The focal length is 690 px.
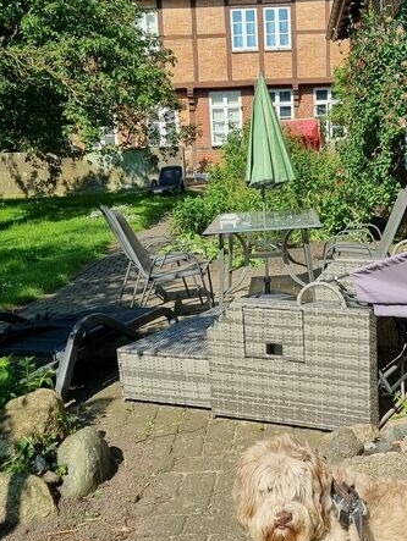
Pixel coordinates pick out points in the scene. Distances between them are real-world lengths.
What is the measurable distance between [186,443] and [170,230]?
33.9 ft

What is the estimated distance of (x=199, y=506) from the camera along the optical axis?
12.3ft

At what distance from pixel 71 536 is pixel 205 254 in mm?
7878

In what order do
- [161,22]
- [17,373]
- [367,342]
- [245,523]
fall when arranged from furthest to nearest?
[161,22], [17,373], [367,342], [245,523]

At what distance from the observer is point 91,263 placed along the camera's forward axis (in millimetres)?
12113

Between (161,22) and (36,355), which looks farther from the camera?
(161,22)

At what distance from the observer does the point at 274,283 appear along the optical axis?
318 inches

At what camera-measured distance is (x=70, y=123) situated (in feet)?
59.4

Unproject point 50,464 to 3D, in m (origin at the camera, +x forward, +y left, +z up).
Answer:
(4.09, 0.89, -1.14)

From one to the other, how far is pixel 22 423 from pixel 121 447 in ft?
2.45

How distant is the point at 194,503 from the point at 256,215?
19.5ft

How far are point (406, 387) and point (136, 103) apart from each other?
13.9 metres

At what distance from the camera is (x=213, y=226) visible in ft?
27.2

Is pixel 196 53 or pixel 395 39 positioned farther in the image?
pixel 196 53

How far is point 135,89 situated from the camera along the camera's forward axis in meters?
17.7

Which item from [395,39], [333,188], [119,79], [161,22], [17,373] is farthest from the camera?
[161,22]

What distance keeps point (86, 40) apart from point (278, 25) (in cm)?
1683

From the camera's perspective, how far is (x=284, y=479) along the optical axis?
214 centimetres

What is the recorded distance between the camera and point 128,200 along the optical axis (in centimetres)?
2232

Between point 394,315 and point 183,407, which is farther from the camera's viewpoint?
point 183,407

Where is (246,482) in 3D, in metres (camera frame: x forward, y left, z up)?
(2.18, -0.14, -0.68)

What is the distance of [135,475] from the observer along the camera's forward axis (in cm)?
419

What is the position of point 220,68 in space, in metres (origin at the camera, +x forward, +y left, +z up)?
(31.05, -0.81, 8.98)
